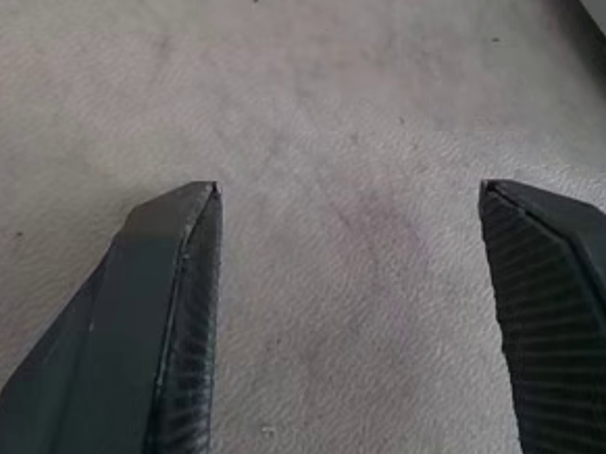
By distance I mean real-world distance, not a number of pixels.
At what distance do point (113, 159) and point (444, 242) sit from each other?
47mm

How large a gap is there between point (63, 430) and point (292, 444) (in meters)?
0.039

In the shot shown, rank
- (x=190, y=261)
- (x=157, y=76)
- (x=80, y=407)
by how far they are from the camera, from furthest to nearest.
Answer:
(x=157, y=76) → (x=190, y=261) → (x=80, y=407)

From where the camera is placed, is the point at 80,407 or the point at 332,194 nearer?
the point at 80,407

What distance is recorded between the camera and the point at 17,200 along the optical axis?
0.095 meters

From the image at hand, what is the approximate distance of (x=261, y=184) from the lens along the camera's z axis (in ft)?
0.356

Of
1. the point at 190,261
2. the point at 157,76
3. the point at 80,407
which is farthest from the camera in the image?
the point at 157,76

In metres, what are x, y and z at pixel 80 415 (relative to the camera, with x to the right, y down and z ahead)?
(-0.017, 0.015, 0.065)

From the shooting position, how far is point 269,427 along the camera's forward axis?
9.7cm

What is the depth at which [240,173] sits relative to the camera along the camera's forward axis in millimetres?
108

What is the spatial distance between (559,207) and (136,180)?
0.052 meters

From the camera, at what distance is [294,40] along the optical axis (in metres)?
0.119

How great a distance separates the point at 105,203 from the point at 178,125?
0.049 ft

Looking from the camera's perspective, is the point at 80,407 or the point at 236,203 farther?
the point at 236,203

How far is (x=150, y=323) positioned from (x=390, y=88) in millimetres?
64

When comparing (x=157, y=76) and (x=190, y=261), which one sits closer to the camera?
(x=190, y=261)

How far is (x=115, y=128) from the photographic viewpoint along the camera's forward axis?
10.3cm

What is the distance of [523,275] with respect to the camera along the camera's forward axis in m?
0.099

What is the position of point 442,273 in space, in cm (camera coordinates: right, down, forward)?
(1.9, 0.6, 11.4)

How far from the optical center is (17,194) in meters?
0.095

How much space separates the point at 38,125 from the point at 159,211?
0.062 feet

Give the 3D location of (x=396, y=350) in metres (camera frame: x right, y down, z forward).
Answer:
(0.012, 0.015, 0.107)

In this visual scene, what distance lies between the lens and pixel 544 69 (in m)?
0.140
